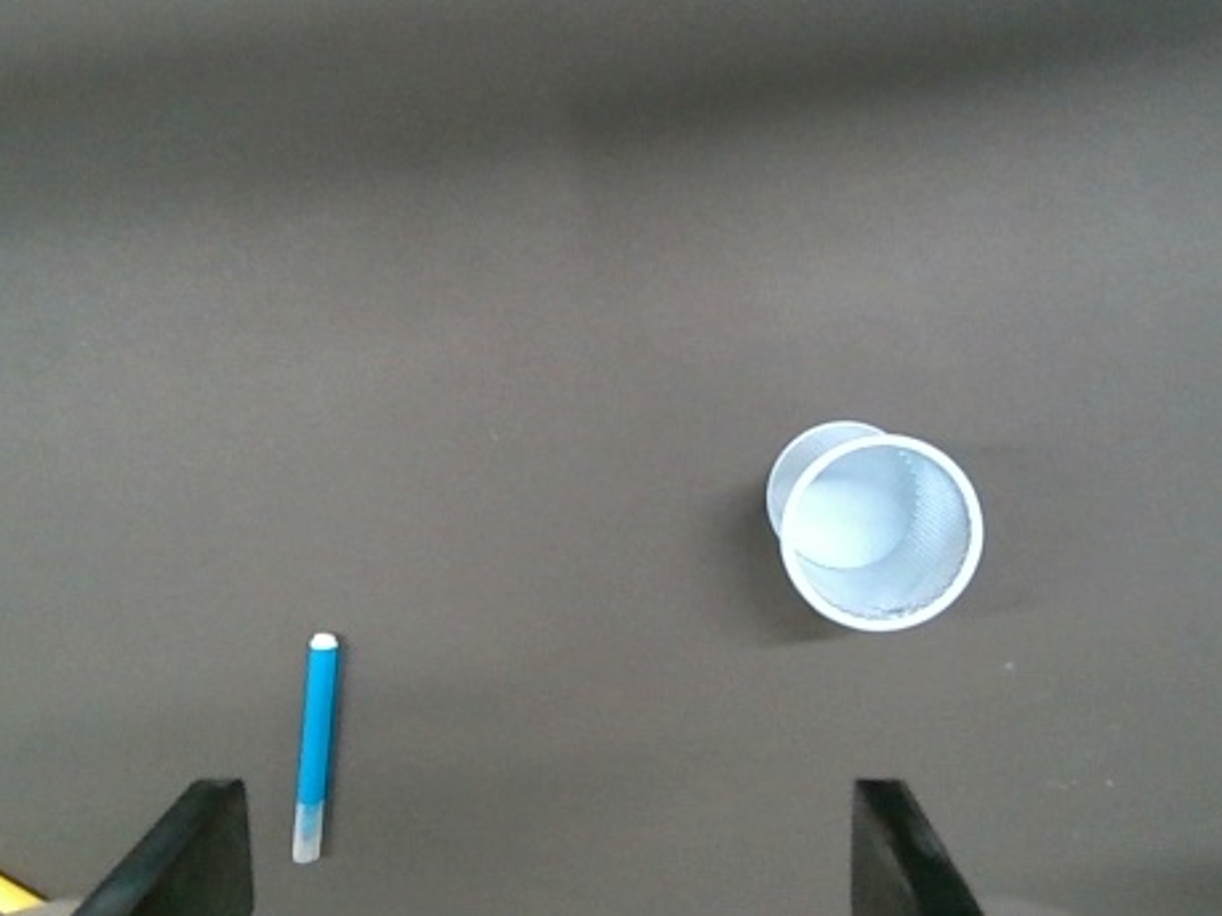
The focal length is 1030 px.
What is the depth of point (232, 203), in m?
0.57
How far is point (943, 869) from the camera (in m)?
0.12
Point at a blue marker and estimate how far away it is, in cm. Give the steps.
Location: (320, 651)
Edges: (306, 862), (324, 633)
Apparent size = sqrt((324 - 306)^2 + (862 - 633)^2) = 230 px
Real size ≈ 13.5 cm
Depth = focal length * real size / apparent size = 1030 * 13.5 / 230 = 60.5 cm
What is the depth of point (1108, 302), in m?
0.54
